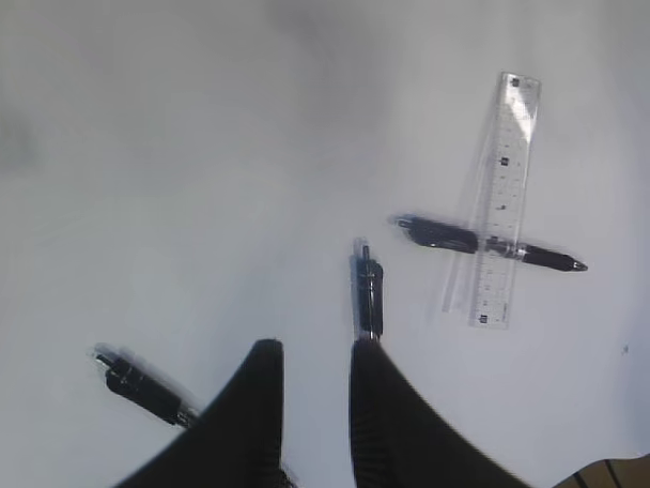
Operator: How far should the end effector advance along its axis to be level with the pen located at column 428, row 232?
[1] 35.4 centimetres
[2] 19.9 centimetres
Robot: 2
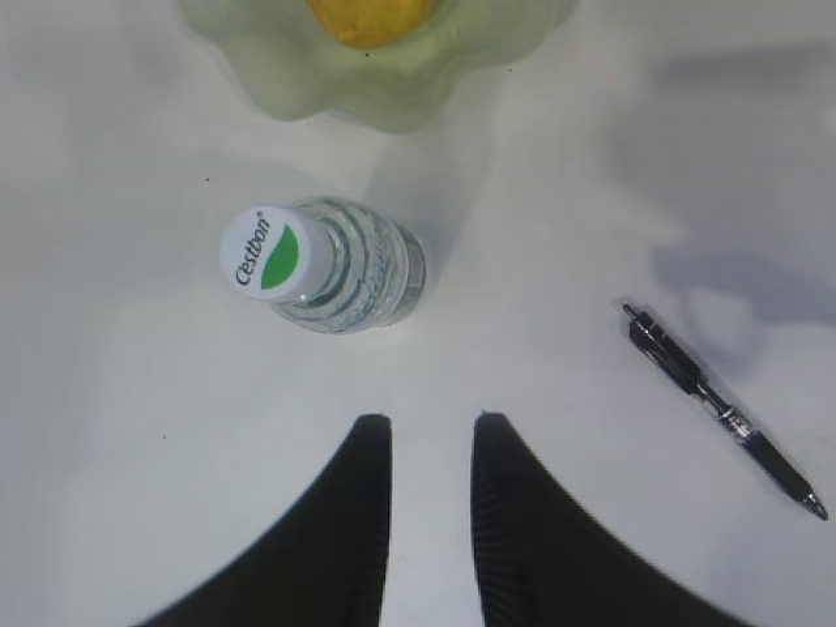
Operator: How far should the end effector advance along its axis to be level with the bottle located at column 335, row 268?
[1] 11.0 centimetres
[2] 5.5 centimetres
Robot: 1
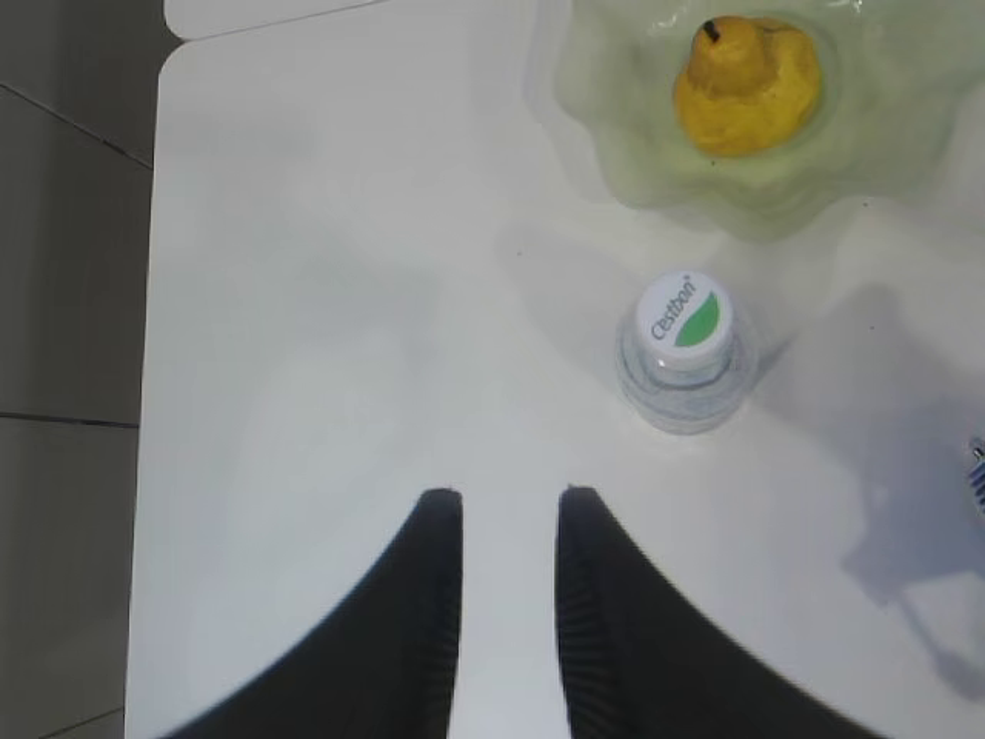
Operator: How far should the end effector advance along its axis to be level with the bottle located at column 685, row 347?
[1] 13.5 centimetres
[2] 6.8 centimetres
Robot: 1
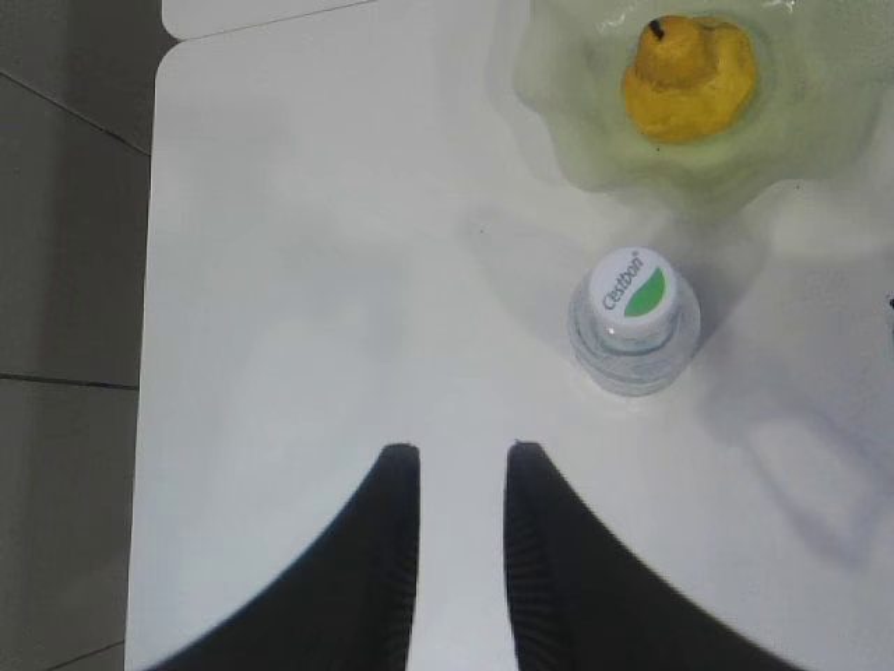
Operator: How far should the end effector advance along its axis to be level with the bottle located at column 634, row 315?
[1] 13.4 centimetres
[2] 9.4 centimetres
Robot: 1
